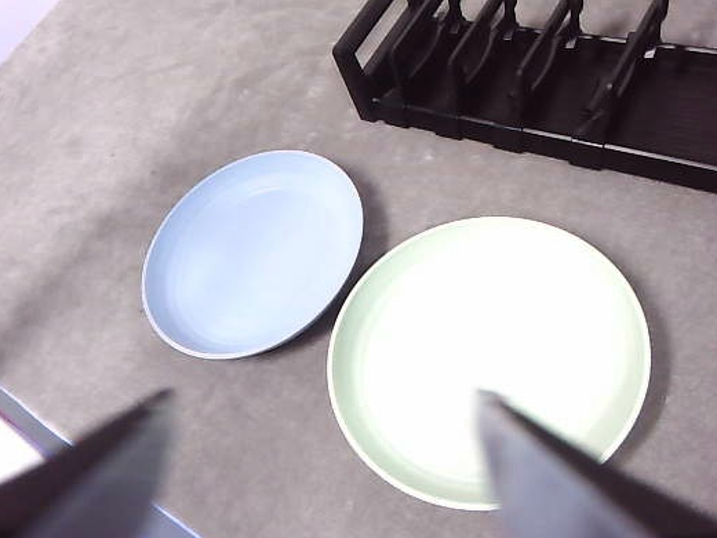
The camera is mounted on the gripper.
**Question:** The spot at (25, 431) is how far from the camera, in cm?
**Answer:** approx. 51.1 cm

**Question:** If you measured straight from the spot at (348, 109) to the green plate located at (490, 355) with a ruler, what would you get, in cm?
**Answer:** approx. 28.6 cm

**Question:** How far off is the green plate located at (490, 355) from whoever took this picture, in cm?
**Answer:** approx. 41.6 cm

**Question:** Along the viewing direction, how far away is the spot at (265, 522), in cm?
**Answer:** approx. 40.5 cm

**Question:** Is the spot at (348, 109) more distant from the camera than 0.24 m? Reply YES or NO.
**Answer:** YES

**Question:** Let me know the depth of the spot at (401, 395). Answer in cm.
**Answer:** approx. 42.1 cm

